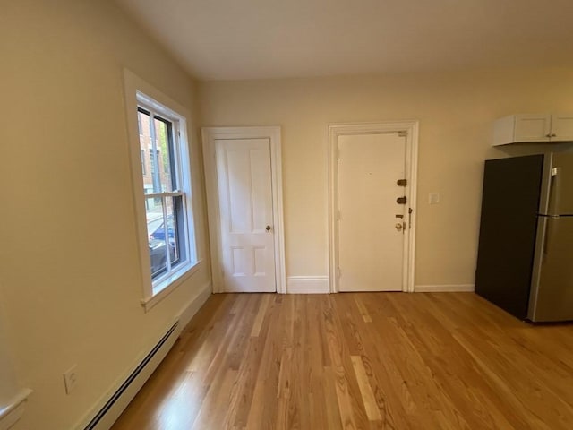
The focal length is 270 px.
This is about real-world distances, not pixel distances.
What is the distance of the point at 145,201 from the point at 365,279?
8.36 ft

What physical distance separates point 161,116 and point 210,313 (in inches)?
79.5

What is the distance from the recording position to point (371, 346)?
2199mm

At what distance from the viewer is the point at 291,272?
3295 mm

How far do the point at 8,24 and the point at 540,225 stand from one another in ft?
12.1

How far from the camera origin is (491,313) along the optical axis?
2.69 meters

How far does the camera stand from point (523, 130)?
274 cm

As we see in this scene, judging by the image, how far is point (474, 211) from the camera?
10.2ft

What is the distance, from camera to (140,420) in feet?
5.11

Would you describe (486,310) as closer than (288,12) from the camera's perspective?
No

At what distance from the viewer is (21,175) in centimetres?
109

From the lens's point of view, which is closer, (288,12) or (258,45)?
(288,12)

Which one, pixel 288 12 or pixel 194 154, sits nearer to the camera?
pixel 288 12

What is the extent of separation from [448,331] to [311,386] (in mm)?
1412

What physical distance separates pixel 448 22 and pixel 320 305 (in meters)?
2.74

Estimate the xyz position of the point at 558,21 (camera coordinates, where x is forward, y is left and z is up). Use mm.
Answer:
(1994, -2026, 1446)

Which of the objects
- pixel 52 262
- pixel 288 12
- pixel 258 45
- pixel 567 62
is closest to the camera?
pixel 52 262

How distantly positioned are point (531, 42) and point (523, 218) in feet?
5.06

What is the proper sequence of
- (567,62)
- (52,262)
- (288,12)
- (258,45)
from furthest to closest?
(567,62) → (258,45) → (288,12) → (52,262)

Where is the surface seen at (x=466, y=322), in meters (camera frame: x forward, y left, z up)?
(2.52, -1.69, -1.01)

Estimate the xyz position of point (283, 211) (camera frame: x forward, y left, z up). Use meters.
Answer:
(3.19, 0.04, 0.04)

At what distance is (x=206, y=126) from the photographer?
122 inches

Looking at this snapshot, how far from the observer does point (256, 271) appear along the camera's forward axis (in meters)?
3.31
